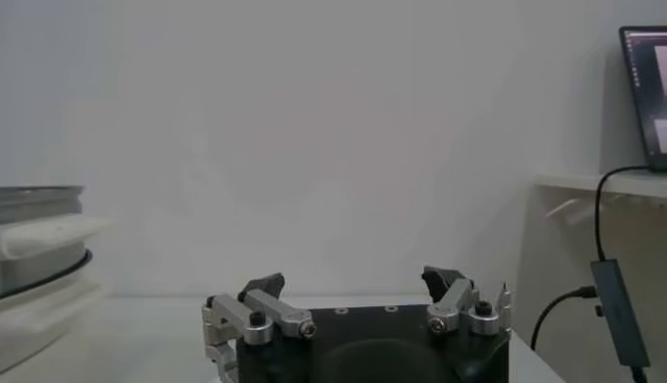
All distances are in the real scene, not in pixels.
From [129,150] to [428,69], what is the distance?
55.3 centimetres

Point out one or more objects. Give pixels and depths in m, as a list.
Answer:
- steamer [36, 225]: 0.261 m

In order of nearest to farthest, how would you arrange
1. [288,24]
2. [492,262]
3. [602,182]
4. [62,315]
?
[62,315]
[602,182]
[288,24]
[492,262]

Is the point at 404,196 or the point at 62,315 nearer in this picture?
the point at 62,315

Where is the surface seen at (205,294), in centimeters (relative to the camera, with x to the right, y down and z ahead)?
(-24.9, 18.3, 65.1)

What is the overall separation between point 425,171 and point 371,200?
4.38 inches

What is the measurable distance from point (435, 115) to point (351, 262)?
0.31 metres

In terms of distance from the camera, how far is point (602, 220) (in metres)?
0.54

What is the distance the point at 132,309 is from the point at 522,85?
789 millimetres

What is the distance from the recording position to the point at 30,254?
0.25 m

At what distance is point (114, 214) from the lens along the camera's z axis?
627 mm

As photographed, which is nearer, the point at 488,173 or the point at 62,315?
the point at 62,315

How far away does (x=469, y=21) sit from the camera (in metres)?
0.59

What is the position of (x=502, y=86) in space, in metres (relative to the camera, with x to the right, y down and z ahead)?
(0.295, -0.197, 0.605)

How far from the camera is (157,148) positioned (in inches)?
24.19

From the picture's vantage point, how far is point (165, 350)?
45.5cm

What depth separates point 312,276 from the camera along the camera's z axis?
0.65 meters

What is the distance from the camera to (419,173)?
62.4cm
